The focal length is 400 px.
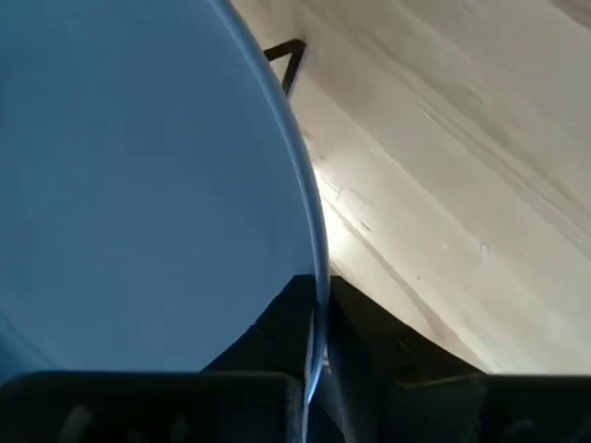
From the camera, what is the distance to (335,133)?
0.340 metres

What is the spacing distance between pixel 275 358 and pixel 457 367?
0.028 m

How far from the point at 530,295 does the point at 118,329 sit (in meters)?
0.264

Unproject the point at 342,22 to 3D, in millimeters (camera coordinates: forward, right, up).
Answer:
(285, 34, 142)

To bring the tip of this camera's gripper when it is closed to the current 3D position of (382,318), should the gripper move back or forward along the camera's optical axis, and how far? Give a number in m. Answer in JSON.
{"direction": "back", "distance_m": 0.030}

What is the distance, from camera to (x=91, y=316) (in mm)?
166

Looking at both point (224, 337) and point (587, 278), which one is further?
point (587, 278)

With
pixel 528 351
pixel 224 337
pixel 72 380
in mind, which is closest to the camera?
pixel 72 380

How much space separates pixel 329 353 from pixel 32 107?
0.132 metres

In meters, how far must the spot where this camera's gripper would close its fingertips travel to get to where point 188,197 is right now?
0.054

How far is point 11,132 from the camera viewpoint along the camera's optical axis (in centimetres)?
14.7

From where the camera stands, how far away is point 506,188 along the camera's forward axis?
25.7cm

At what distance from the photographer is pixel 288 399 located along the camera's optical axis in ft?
0.115

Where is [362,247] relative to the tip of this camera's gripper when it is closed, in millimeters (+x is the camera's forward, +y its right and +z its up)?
(273, 56, -5)

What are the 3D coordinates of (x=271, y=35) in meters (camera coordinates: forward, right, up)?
(0.340, -0.021, 0.159)

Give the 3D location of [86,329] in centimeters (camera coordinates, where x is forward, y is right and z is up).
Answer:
(16.8, -9.0, -4.6)

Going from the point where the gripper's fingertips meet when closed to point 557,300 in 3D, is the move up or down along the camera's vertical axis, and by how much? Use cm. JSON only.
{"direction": "down", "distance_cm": 3.3}

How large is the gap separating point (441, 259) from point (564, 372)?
115mm

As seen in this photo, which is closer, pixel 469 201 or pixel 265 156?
pixel 265 156

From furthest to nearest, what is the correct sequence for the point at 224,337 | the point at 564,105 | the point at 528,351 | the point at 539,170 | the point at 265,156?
1. the point at 528,351
2. the point at 539,170
3. the point at 564,105
4. the point at 224,337
5. the point at 265,156

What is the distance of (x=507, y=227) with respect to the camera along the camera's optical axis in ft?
0.880

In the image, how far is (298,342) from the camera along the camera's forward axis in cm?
6.8

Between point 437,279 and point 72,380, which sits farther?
point 437,279

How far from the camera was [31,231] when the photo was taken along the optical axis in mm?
163

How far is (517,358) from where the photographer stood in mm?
313

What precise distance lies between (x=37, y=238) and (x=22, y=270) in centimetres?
2.0

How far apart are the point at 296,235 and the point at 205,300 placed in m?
0.048
